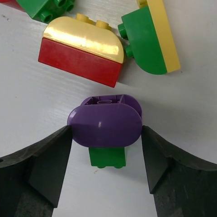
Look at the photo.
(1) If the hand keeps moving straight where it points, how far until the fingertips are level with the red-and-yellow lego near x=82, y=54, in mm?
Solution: The forward distance from the fingertips along the approach axis to the red-and-yellow lego near x=82, y=54 is 30mm.
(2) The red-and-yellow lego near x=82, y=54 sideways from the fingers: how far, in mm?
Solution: Centering the tool tip on the red-and-yellow lego near x=82, y=54 calls for a sideways translation of 16mm to the left.
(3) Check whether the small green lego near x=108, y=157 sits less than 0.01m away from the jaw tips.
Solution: Nope.
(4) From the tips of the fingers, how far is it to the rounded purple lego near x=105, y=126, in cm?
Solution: The gap from the gripper tips to the rounded purple lego near x=105, y=126 is around 1.3cm.
